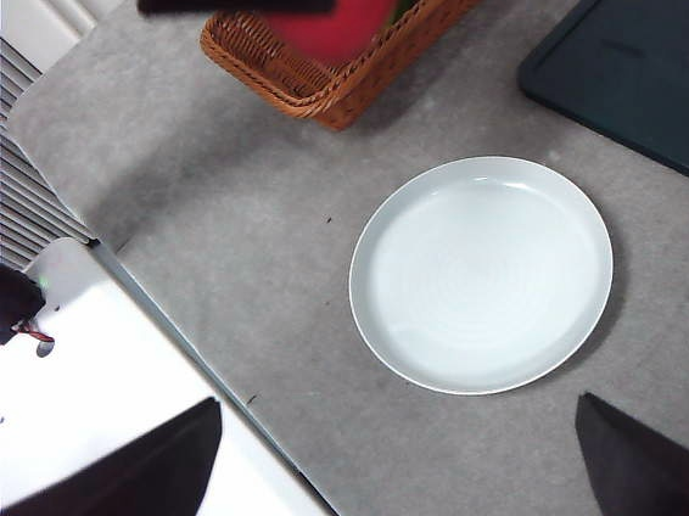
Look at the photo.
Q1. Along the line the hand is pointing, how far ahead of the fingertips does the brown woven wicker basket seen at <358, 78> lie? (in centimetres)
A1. Approx. 36.8 cm.

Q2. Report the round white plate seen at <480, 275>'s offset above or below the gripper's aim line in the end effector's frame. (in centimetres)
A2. The up/down move of the end effector in its own frame that lines it up with the round white plate seen at <480, 275> is 6.8 cm down.

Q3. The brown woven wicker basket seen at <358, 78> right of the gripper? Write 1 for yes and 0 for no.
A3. 0

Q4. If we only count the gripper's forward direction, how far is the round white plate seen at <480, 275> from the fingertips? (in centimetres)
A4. 26.8 cm along the approach axis.

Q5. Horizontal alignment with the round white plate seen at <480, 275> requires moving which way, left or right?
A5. For the round white plate seen at <480, 275>, it's right.

